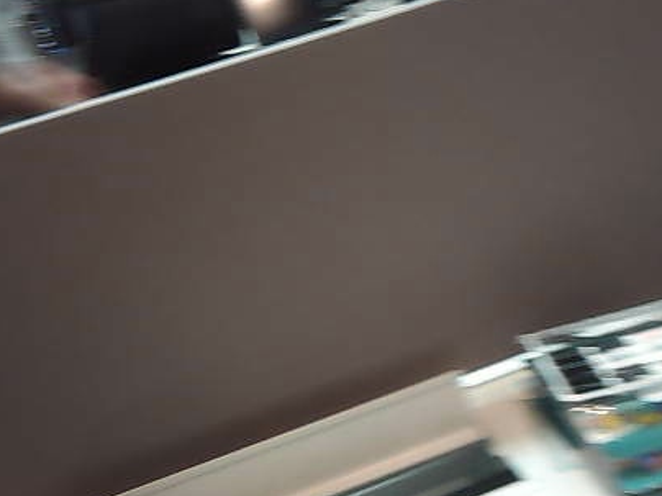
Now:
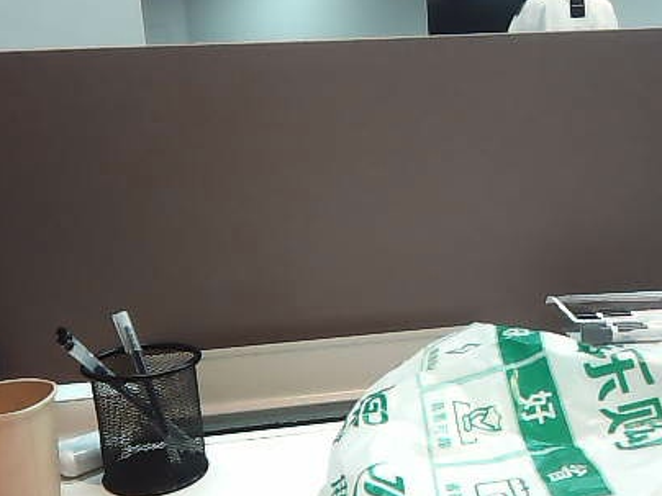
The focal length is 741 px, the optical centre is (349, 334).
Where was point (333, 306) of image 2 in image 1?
[275, 390]
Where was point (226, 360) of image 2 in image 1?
[163, 493]
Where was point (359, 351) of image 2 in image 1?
[317, 441]
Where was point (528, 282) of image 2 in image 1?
[500, 302]
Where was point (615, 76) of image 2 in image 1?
[565, 32]
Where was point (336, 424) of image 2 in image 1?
out of view
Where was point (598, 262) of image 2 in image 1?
[579, 258]
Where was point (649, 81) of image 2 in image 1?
[610, 27]
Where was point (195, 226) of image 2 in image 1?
[80, 351]
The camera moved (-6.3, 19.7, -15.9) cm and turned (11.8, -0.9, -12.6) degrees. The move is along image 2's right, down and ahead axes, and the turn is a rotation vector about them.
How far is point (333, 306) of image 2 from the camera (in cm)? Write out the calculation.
In image 1: (275, 390)
Lens distortion: small
Corrected for the turn = (275, 390) rotated by (-11.8, 0.9, 12.6) degrees = (256, 530)
Shift in y = 530 - 306 = 224 px
Pixels from centre = 530 - 334 = 196 px
Depth = (focal length * move down - pixels from centre * move ahead) / shift = (741 * 19.7 - 196 * (-15.9)) / 224 = (14597.7 - (-3116.4)) / 224 = 17714.1 / 224 = 79.1 cm
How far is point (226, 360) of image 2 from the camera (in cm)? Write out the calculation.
In image 1: (163, 493)
Lens distortion: small
Corrected for the turn = (163, 493) rotated by (-11.8, 0.9, 12.6) degrees = (115, 613)
Shift in y = 613 - 360 = 253 px
Pixels from centre = 613 - 334 = 279 px
Depth = (focal length * move down - pixels from centre * move ahead) / shift = (741 * 19.7 - 279 * (-15.9)) / 253 = (14597.7 - (-4436.1)) / 253 = 19033.8 / 253 = 75.2 cm
